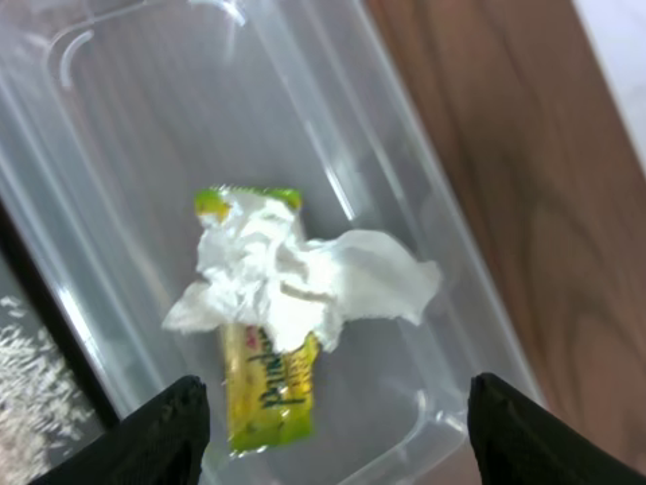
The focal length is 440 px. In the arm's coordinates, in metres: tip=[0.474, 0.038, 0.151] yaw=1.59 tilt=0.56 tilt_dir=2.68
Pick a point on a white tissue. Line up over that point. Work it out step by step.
White tissue: pixel (291, 284)
Spot straight below the gripper: (262, 321)
Gap right in the image ≈ 0.013 m
Gap up in the image ≈ 0.018 m
Image right, in the arm's axes = (cos(yaw), sin(yaw)) = (cos(1.59), sin(1.59)) = (-0.019, 1.000)
Image up, in the arm's axes = (-sin(yaw), cos(yaw)) = (-1.000, -0.019)
Move = gap right · image right + gap up · image up = 0.013 · (-0.019, 1.000) + 0.018 · (-1.000, -0.019) = (-0.018, 0.013) m
New position = tip + move = (0.474, 0.038) + (-0.018, 0.013) = (0.456, 0.051) m
Distance to move = √((-0.018)² + 0.013²) = 0.022 m
Lined up to begin with (within 0.02 m)? 0.022 ≥ 0.02, so no
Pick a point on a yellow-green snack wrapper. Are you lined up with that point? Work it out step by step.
Yellow-green snack wrapper: pixel (269, 377)
Spot straight below the gripper: (262, 321)
Gap right in the image ≈ 0.006 m
Gap up in the image ≈ -0.031 m
Image right, in the arm's axes = (cos(yaw), sin(yaw)) = (cos(1.59), sin(1.59)) = (-0.019, 1.000)
Image up, in the arm's axes = (-sin(yaw), cos(yaw)) = (-1.000, -0.019)
Move = gap right · image right + gap up · image up = 0.006 · (-0.019, 1.000) + (-0.031) · (-1.000, -0.019) = (0.031, 0.007) m
New position = tip + move = (0.474, 0.038) + (0.031, 0.007) = (0.505, 0.045) m
Distance to move = √(0.031² + 0.007²) = 0.032 m
Lined up (within 0.02 m)? 0.032 ≥ 0.02, so no
